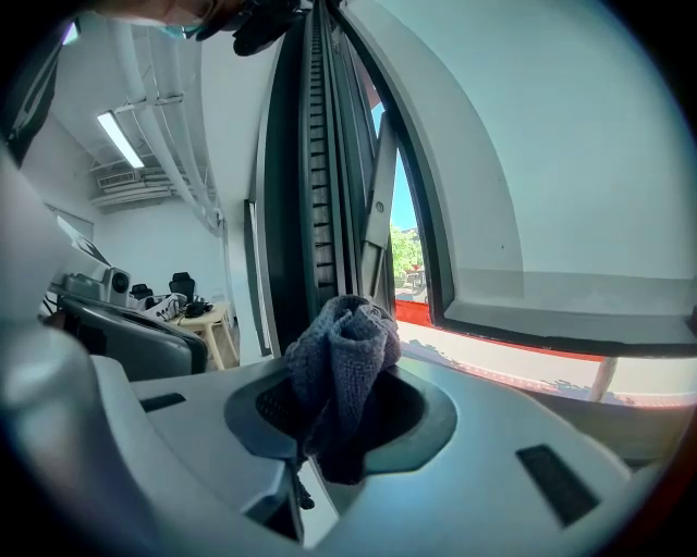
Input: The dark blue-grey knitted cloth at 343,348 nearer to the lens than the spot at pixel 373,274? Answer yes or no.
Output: yes
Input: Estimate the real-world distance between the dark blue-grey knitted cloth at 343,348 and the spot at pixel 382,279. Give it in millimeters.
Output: 158
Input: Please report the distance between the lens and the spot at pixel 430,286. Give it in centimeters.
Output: 20.3
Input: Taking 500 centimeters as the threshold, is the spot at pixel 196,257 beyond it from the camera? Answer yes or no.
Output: no
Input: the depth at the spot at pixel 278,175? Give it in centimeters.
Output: 12.5
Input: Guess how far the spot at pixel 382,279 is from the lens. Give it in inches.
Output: 8.3
